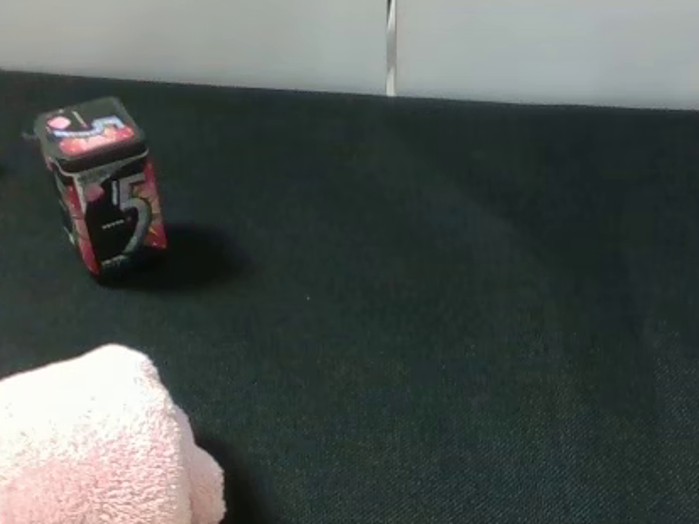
Prompt: Let's figure out how wide the box is.
A) 9.6 centimetres
B) 4.5 centimetres
C) 43.4 centimetres
D) 20.5 centimetres
Response: B

Prompt: Please estimate the real-world length of the box, taking its longest visible dimension.
A) 4.4 centimetres
B) 8.3 centimetres
C) 2.4 centimetres
D) 15.3 centimetres
Response: B

Prompt: What depth would a depth sensor at the camera report for the box?
A) 23.1 centimetres
B) 98.4 centimetres
C) 47.7 centimetres
D) 11.2 centimetres
Response: C

